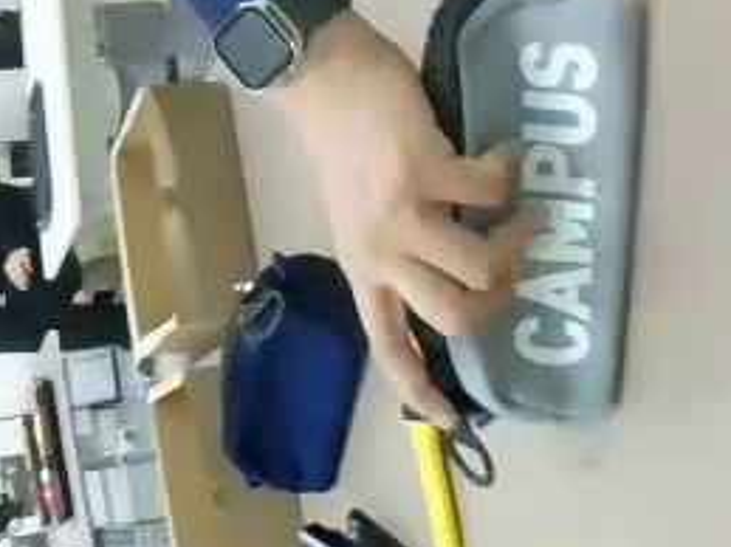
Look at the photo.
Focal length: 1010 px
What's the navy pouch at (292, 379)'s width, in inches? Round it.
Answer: roughly 4 in
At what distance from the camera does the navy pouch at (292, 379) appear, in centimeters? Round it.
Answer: Depth: 75 cm.
